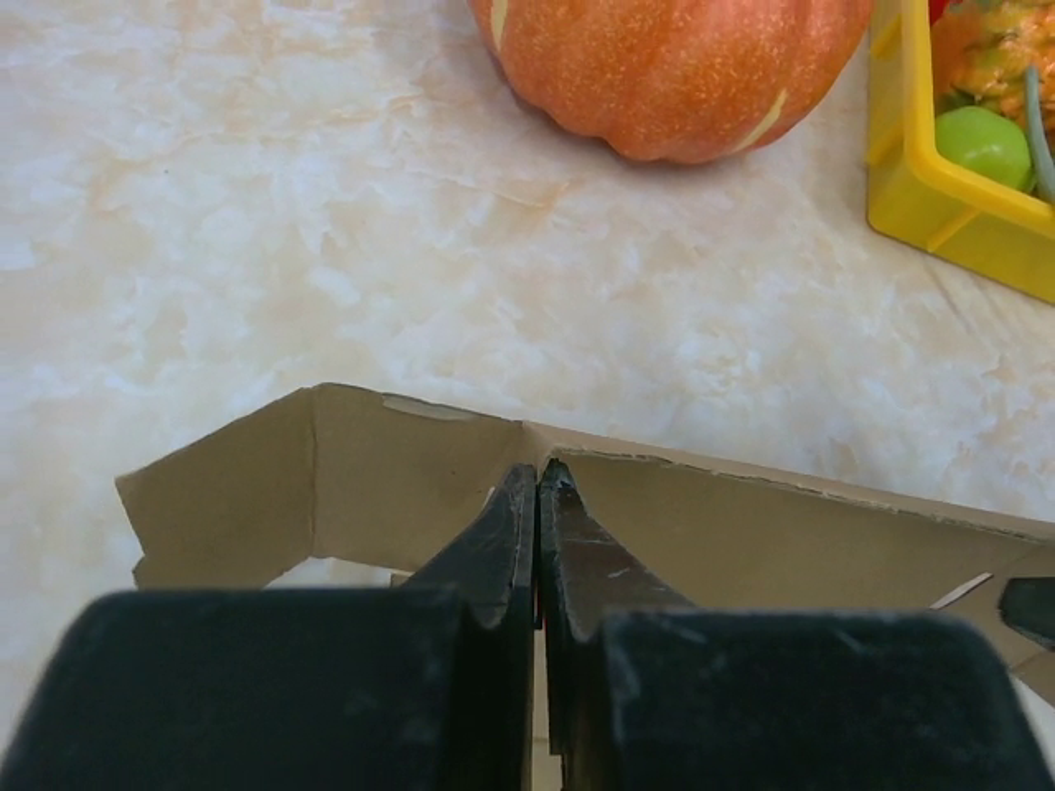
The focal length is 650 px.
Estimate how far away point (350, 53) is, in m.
0.361
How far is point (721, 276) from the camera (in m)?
0.353
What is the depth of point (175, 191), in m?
0.294
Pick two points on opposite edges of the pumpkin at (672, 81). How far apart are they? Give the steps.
Actual size ≈ 16.3 cm
Endpoints: (508, 81), (833, 81)
Size in pixels = 833 - 508 = 325 px
